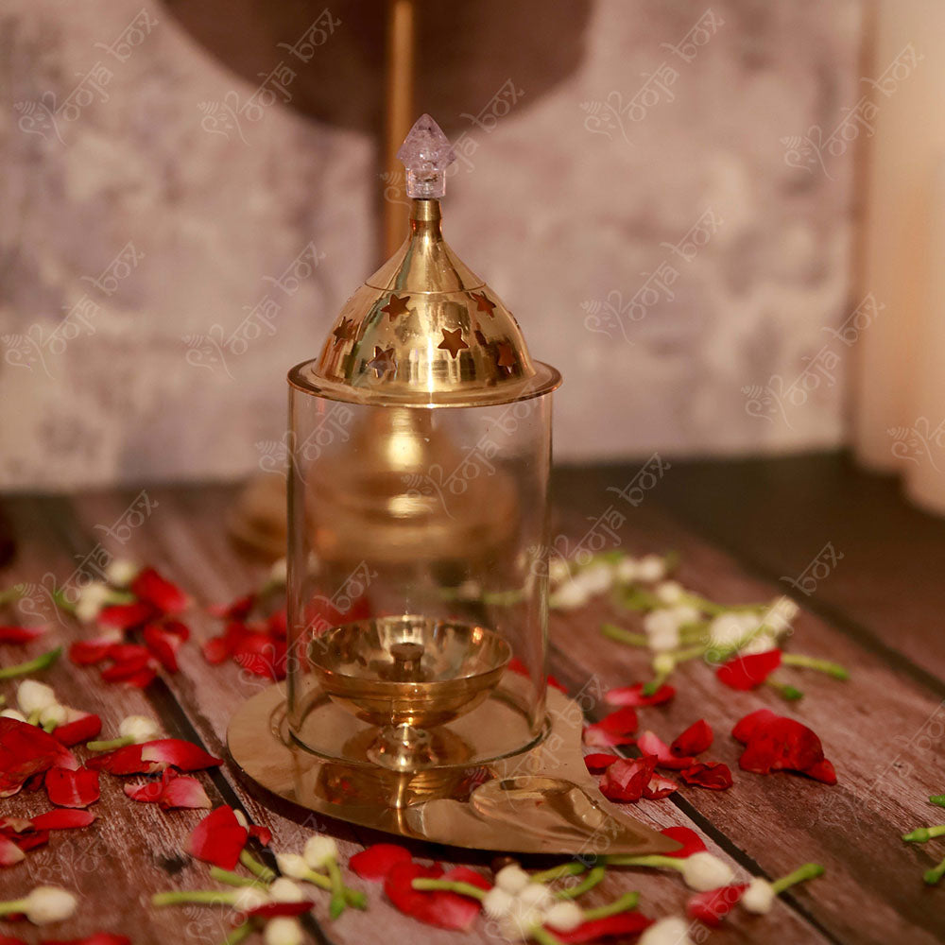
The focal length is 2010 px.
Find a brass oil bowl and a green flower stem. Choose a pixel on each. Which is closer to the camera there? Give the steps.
Brass oil bowl: at (408, 678), depth ≈ 50.2 cm
Green flower stem: at (194, 898), depth ≈ 44.2 cm
Comparison: 44.2 < 50.2
Closer to the camera: green flower stem
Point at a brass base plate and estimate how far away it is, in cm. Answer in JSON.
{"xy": [454, 794], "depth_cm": 47.5}
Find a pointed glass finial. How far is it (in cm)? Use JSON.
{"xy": [426, 159], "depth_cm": 47.6}
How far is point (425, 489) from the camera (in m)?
0.67
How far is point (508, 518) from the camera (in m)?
0.64
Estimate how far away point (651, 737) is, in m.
0.52
